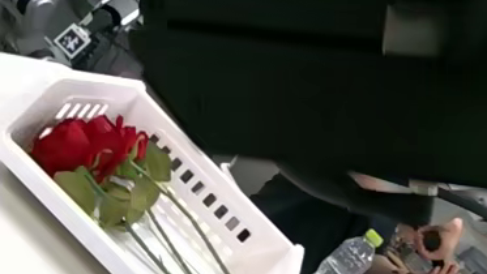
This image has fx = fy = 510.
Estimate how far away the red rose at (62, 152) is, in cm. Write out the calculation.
Actual size: about 5.1 cm
Endpoints: (56, 126), (66, 169)
Apparent size = sqrt((66 - 56)^2 + (169 - 126)^2) = 44 px
Depth = focal length * actual size / apparent size = 510 * 5.1 / 44 = 59.1 cm
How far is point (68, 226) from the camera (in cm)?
52.8
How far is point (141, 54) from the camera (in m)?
0.090
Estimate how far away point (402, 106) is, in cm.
8.0
